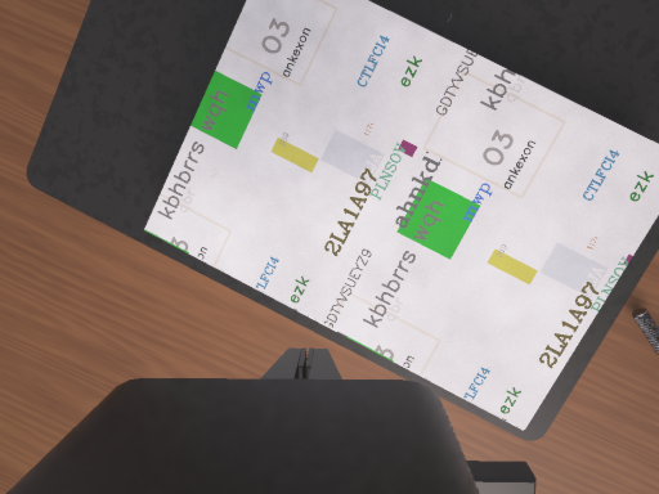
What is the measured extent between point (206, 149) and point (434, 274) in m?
0.129

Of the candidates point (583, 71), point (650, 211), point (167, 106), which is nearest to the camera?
point (650, 211)

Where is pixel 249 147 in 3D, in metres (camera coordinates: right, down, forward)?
(-0.040, -0.049, 0.235)

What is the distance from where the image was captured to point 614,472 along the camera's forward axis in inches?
10.65

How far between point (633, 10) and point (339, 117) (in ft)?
0.531

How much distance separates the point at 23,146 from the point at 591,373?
0.355 metres

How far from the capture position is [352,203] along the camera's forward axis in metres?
0.233

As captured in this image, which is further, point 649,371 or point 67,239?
point 67,239

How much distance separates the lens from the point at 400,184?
0.754 ft

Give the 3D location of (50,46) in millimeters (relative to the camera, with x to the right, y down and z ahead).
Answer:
(-162, -116, 277)

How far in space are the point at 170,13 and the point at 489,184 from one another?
0.198 metres

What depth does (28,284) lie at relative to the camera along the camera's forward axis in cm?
29.5

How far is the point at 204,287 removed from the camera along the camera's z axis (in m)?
0.284

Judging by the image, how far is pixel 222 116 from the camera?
23.5 cm

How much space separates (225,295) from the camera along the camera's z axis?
28.3 centimetres

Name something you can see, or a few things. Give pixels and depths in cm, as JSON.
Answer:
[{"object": "book", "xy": [409, 196], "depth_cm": 23.0}]

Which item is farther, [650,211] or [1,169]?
[1,169]

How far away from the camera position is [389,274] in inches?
9.26
